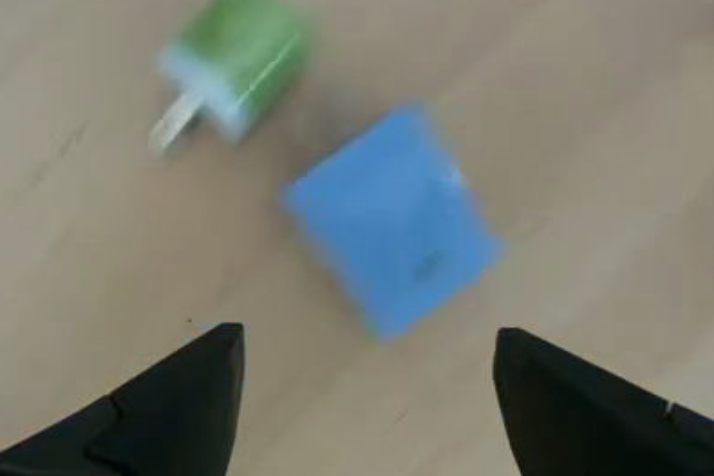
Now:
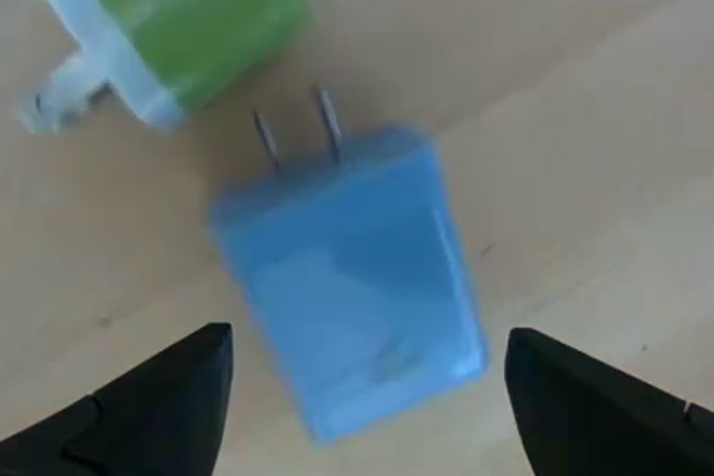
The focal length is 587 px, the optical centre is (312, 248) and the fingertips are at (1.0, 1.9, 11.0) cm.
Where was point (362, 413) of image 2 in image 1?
[412, 306]
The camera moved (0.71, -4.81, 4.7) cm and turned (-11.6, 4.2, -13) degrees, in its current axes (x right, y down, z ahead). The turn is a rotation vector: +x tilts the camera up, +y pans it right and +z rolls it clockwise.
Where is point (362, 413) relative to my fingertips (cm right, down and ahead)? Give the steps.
Same point in image 1: (412, 306)
Lens distortion: small
Corrected for the turn = (412, 306) rotated by (11.6, -4.2, 13) degrees = (366, 204)
Parallax in y = 204 - 413 = -209 px
Pixels from centre = 204 - 248 = -44 px
Depth = (focal length × move down - pixels from centre × move ahead) / parallax = (587 × (-4.81) - (-44) × 4.7) / (-209) = (-2823.47 - (-206.8)) / (-209) = -2616.67 / (-209) = 12.5 cm
Right of the camera = (x - centre x) × depth / focal length = (362 - 312) × 12.5 / 587 = 1.1 cm
Down from the camera = (y - centre y) × depth / focal length = (413 - 248) × 12.5 / 587 = 3.5 cm
Offset = (right, down, depth) - fingertips = (1.1, 3.5, 12.5) - (1.0, 1.9, 11.0) = (0.1, 1.6, 1.5) cm
If I closed now, would that point be between the fingertips? no
